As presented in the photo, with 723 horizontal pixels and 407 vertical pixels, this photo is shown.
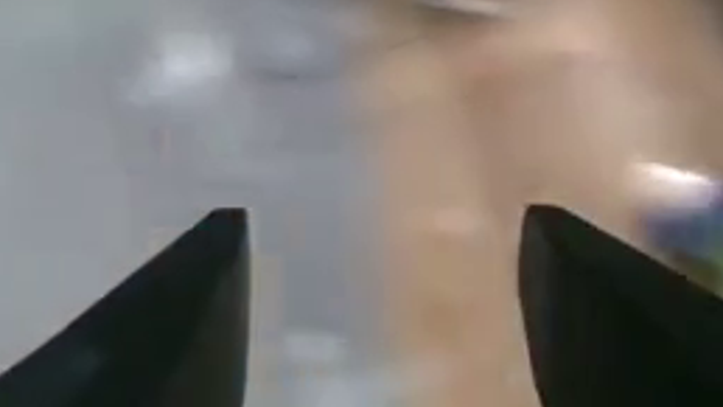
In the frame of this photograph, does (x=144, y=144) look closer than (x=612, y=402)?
No

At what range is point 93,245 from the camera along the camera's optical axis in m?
0.31

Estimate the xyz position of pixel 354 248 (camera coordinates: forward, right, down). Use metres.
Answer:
(0.297, -0.003, 0.013)

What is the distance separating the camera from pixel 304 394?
0.902 feet

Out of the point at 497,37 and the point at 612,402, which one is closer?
the point at 612,402

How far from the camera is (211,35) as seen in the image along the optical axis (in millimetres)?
351

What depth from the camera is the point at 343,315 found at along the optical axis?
0.29m

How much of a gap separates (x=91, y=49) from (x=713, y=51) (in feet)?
0.76

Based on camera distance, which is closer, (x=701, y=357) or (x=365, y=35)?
(x=701, y=357)

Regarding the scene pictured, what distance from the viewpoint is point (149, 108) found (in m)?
0.34

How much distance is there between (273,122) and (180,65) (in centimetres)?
4.9

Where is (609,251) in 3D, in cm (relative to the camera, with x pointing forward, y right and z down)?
(9.5, 2.5, 0.4)

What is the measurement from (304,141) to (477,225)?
68mm

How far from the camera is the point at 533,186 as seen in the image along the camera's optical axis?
0.30 meters

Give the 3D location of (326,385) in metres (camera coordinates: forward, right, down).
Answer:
(0.275, -0.011, 0.052)

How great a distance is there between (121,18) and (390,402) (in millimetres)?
193

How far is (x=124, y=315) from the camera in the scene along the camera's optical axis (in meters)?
0.08

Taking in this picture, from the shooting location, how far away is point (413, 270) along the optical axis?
0.29 meters

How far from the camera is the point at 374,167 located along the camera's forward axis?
311 mm

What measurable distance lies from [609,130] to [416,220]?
0.231 feet
